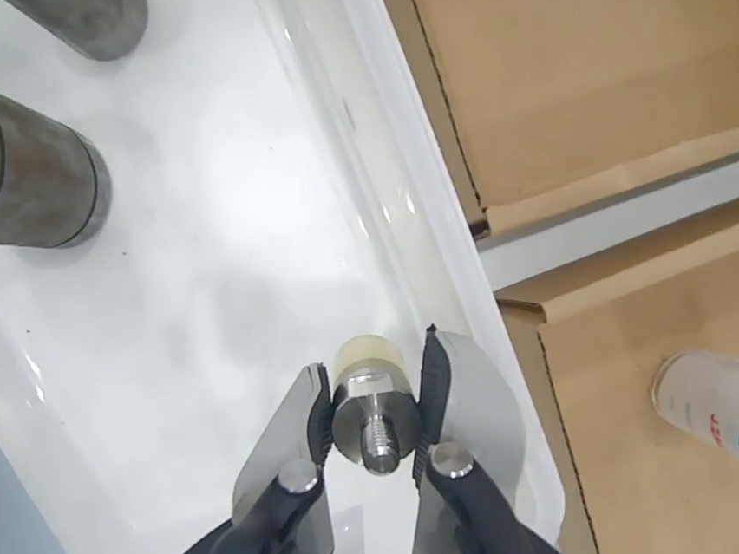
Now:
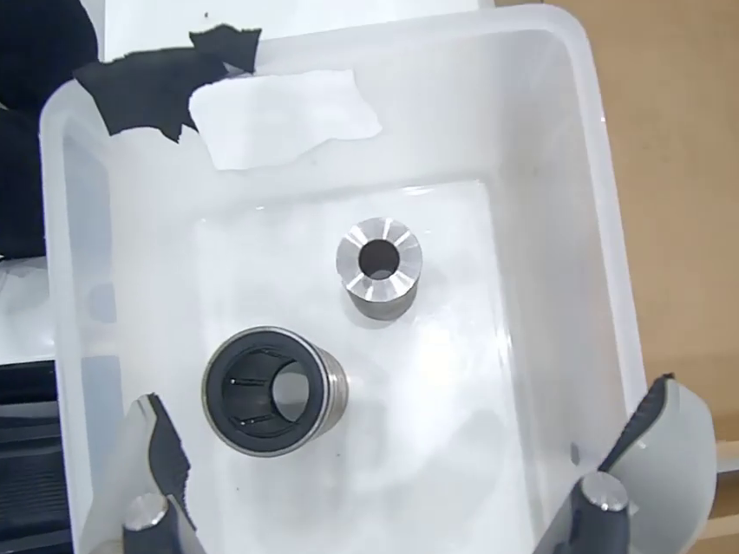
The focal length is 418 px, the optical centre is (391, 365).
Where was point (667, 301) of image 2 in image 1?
[555, 15]
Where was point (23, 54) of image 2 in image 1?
out of view
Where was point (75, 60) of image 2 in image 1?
out of view
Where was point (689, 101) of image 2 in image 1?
out of view
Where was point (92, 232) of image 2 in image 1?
out of view
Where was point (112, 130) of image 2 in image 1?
out of view
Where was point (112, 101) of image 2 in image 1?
out of view
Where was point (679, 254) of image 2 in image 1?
out of view
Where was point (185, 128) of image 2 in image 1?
out of view
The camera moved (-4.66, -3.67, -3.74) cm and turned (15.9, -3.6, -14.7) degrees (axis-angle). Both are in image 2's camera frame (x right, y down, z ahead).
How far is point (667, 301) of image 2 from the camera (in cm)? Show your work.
Match in image 1: (555, 15)
Lens distortion: too large to triangulate
Depth by eye ≈ 22.4 cm
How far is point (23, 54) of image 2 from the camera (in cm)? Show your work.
Match in image 1: out of view, so can't triangulate
Depth by eye ≈ 40.5 cm
